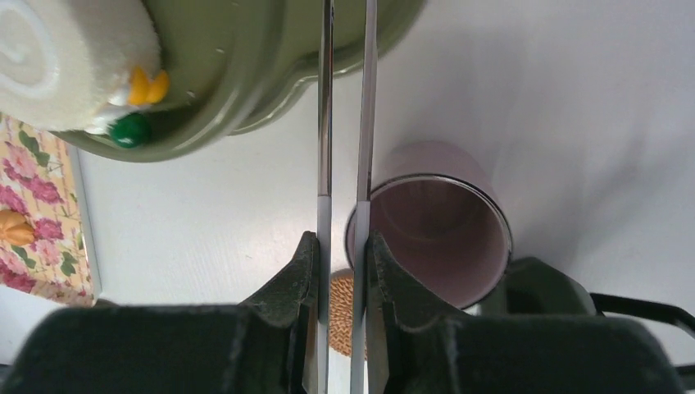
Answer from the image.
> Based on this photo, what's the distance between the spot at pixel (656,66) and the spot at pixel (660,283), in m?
Somewhere around 0.155 m.
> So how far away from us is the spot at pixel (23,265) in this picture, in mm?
410 mm or so.
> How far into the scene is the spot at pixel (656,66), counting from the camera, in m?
Approximately 0.206 m.
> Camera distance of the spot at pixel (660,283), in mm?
It's 255 mm away.
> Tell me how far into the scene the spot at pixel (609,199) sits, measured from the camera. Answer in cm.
I'd estimate 24.0 cm.
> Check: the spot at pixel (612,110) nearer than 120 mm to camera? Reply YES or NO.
NO.
